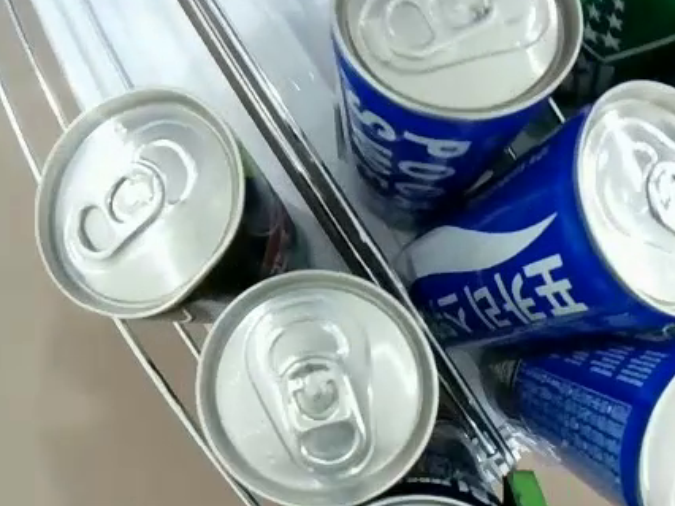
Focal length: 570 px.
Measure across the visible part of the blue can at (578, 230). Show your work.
Physical size ≈ 4.7 cm
Endpoints: (524, 156), (648, 328)
Size in the image = √((648 − 524)² + (328 − 156)²) = 212 px
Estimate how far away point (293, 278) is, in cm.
11.8
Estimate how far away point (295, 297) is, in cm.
11.9
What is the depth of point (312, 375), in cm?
12.0
